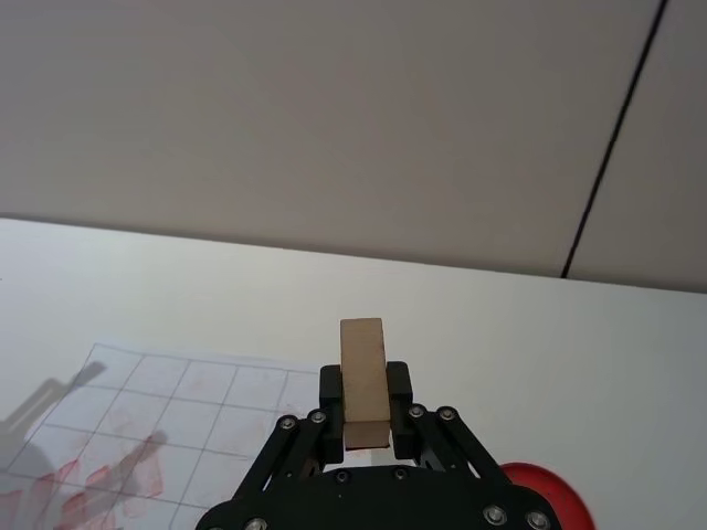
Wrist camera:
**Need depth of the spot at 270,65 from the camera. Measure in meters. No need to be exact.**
0.35

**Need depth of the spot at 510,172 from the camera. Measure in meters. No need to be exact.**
0.36

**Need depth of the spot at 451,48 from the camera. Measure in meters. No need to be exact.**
0.32

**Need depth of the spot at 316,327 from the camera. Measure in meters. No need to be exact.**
0.36

